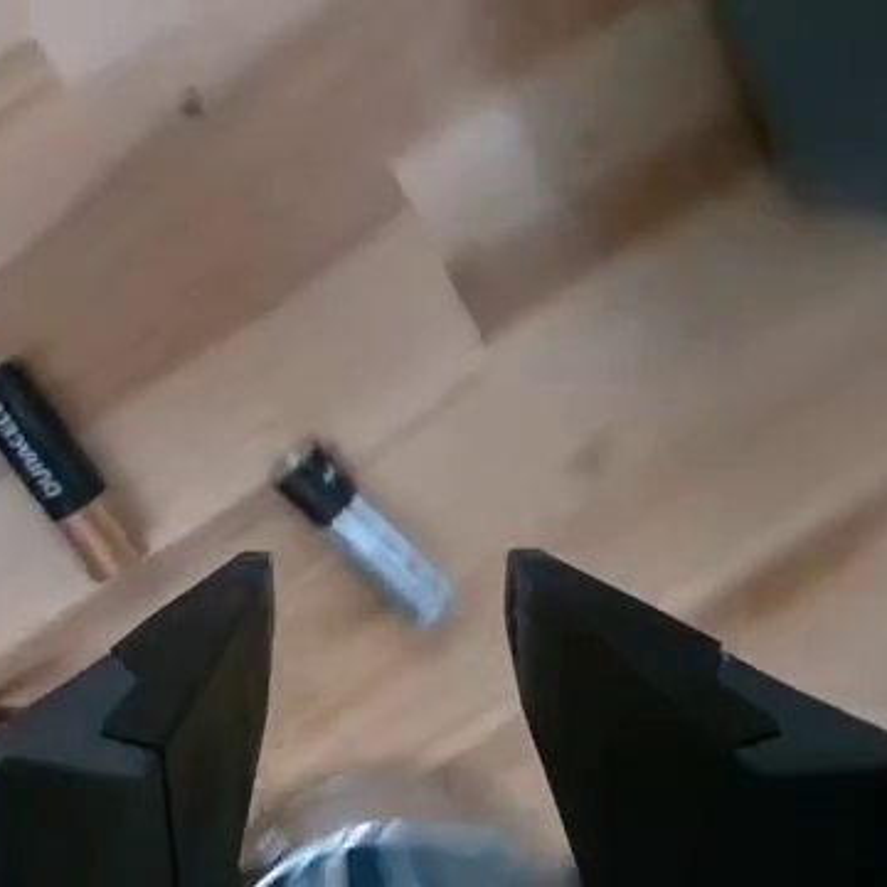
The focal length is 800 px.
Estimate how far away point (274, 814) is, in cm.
19.9
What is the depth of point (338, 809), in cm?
19.9
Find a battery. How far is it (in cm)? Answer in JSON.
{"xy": [3, 395], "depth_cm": 16.3}
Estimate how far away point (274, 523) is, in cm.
19.0
